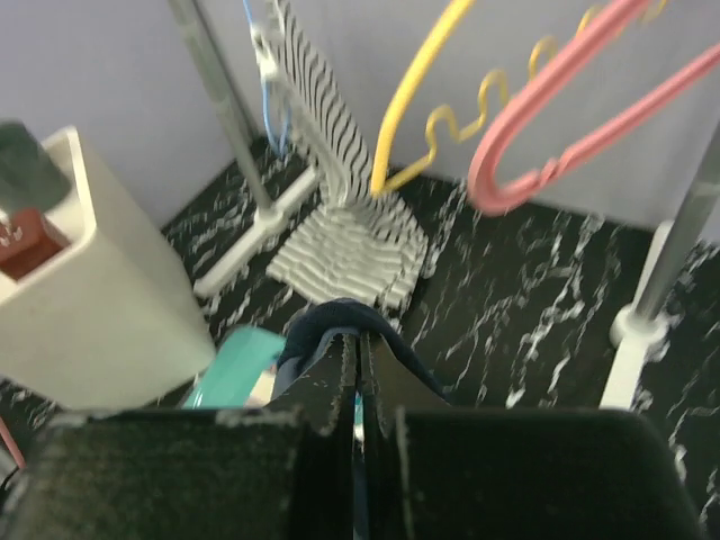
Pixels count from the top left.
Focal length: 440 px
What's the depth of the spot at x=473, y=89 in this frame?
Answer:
Roughly 651 millimetres
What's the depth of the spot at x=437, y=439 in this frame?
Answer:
Roughly 33 millimetres
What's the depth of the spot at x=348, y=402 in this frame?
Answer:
Roughly 84 millimetres
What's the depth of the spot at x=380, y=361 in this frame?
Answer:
Roughly 106 millimetres
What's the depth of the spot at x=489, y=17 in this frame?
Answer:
Roughly 558 millimetres
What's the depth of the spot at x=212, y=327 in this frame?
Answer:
Roughly 699 millimetres
